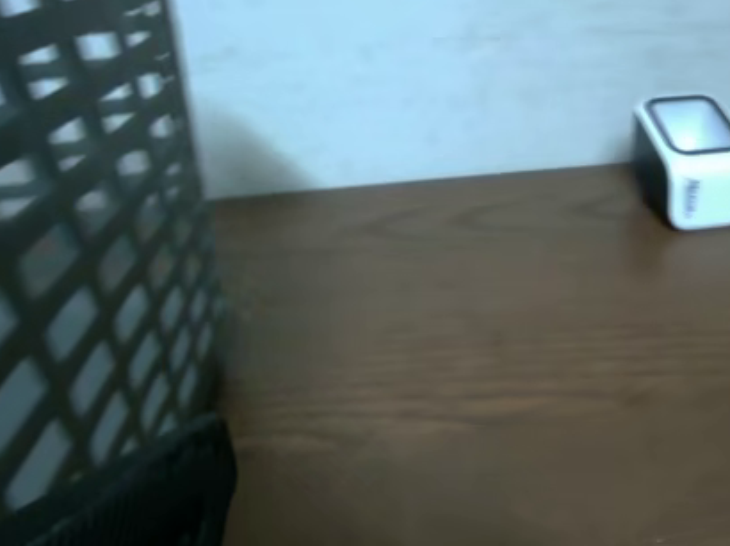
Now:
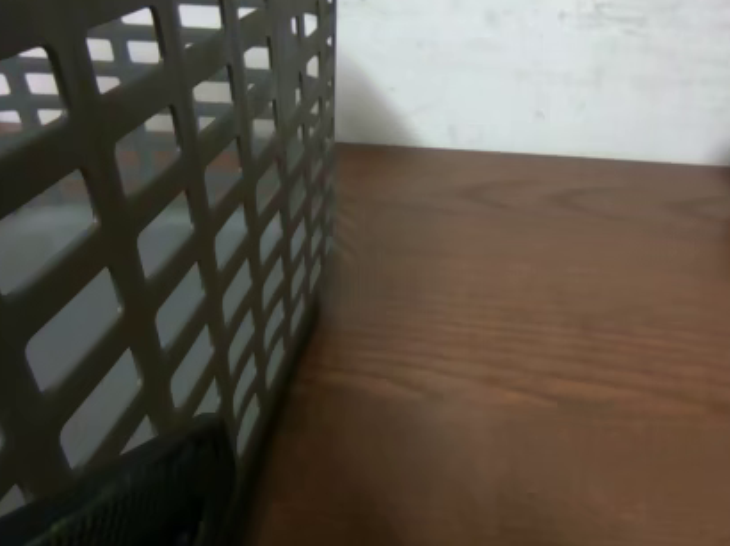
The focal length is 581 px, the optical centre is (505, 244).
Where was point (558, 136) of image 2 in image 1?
[452, 158]
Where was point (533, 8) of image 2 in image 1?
[404, 37]
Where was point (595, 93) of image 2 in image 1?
[481, 111]
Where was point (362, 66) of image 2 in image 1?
[237, 118]
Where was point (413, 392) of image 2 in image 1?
[328, 441]
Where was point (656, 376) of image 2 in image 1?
[570, 379]
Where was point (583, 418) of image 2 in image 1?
[502, 435]
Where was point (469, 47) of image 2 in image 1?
[347, 83]
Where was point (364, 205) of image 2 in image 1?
[261, 258]
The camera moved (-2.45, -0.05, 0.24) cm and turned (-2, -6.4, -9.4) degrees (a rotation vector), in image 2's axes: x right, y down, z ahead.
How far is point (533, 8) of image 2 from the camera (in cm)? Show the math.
Same point in image 1: (404, 37)
Lens distortion: small
Without the rotation = (404, 37) rotated by (2, 6.4, 9.4) degrees = (505, 8)
Parallax in x = 505 - 533 = -28 px
Pixels from centre = 505 - 505 = 0 px
Depth = (focal length * move right - pixels from centre * move ahead) / parallax = (581 * (-2.45) - 0 * 0.24) / (-28) = (-1423.45 - 0) / (-28) = -1423.45 / (-28) = 50.8 cm
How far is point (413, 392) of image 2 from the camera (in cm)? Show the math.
Same point in image 1: (328, 441)
Lens distortion: small
Without the rotation = (328, 441) rotated by (2, 6.4, 9.4) degrees = (371, 388)
Parallax in x = 371 - 413 = -42 px
Pixels from centre = 371 - 505 = -134 px
Depth = (focal length * move right - pixels from centre * move ahead) / parallax = (581 * (-2.45) - (-134) * 0.24) / (-42) = (-1423.45 - (-32.16)) / (-42) = -1391.29 / (-42) = 33.1 cm
